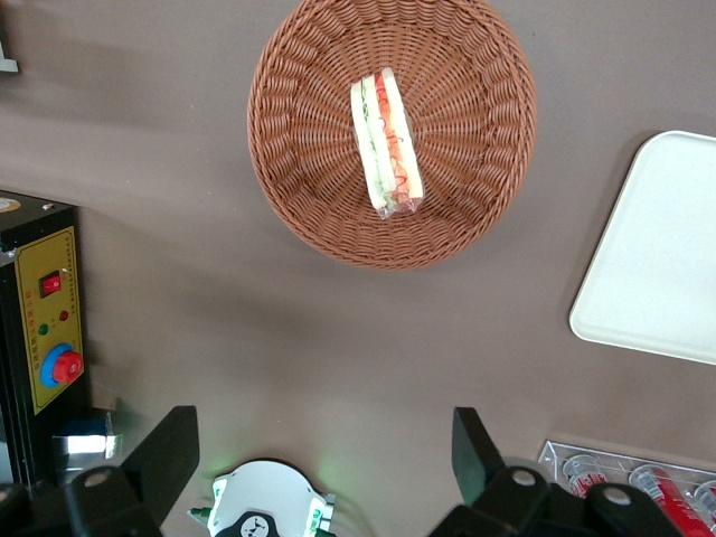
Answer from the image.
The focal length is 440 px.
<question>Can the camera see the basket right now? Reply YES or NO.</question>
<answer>YES</answer>
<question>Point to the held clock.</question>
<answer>held clock not found</answer>
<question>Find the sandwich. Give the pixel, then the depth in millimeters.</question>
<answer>[388, 144], 414 mm</answer>
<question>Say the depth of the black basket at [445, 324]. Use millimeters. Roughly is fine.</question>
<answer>can't see any black basket</answer>
